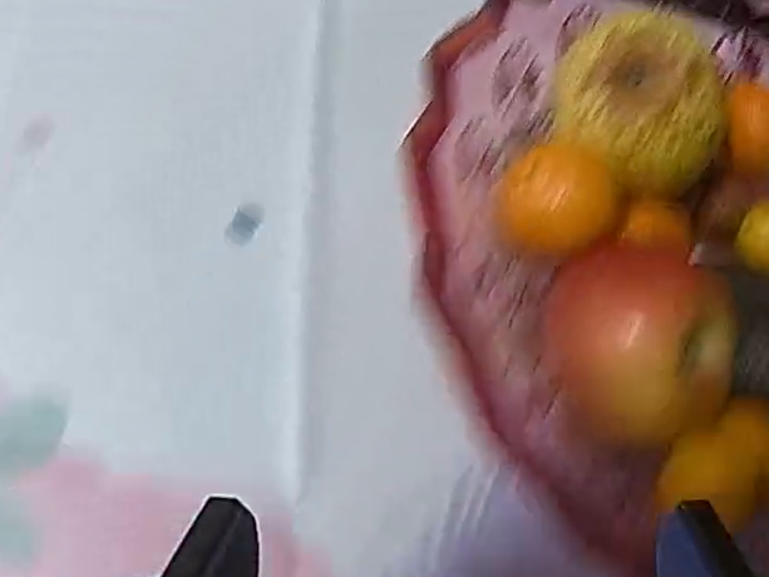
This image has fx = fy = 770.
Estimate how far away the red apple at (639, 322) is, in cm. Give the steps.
True size ≈ 6.1 cm
Opposite edges: (639, 247), (639, 443)
Size in the image = 443 − 247 = 196 px
Depth = focal length × true size / size in the image = 770 × 6.1 / 196 = 24.0 cm
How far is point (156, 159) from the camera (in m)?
0.28
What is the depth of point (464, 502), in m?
0.27
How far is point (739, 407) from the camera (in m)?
0.26
